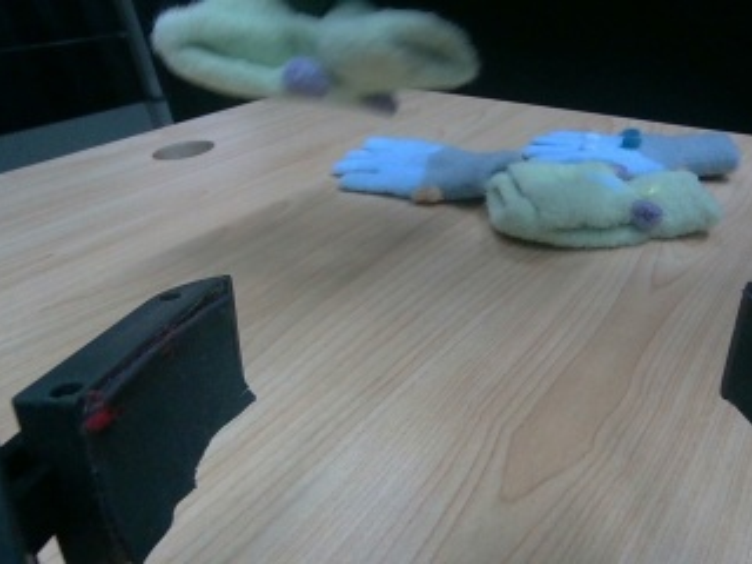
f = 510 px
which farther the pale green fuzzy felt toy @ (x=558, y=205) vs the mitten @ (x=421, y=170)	mitten
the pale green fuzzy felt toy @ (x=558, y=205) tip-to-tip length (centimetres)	11.9
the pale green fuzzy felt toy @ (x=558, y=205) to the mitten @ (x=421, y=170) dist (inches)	4.3
